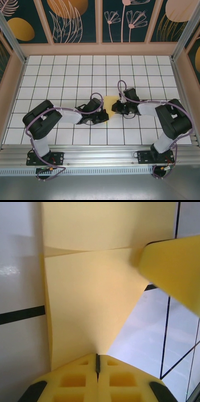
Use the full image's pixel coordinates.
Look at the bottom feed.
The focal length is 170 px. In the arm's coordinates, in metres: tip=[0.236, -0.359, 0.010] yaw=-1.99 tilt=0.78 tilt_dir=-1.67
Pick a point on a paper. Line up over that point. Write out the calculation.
Paper: at (88, 297)
Where the gripper would land: (93, 360)
Error right in the image ≈ -0.005 m
Error up in the image ≈ 0.038 m
Image right, in the arm's axes = (cos(yaw), sin(yaw)) = (cos(-1.99), sin(-1.99)) = (-0.407, -0.913)
Image up, in the arm's axes = (-sin(yaw), cos(yaw)) = (0.913, -0.407)
Move = error right * image right + error up * image up = -0.005 * (-0.407, -0.913) + 0.038 * (0.913, -0.407) = (0.037, -0.011) m
New position = tip + move = (0.236, -0.359) + (0.037, -0.011) = (0.273, -0.370) m
Distance to move = sqrt(0.037^2 + (-0.011)^2) = 0.039 m
Lined up to begin with (within 0.02 m)? 0.039 >= 0.02, so no
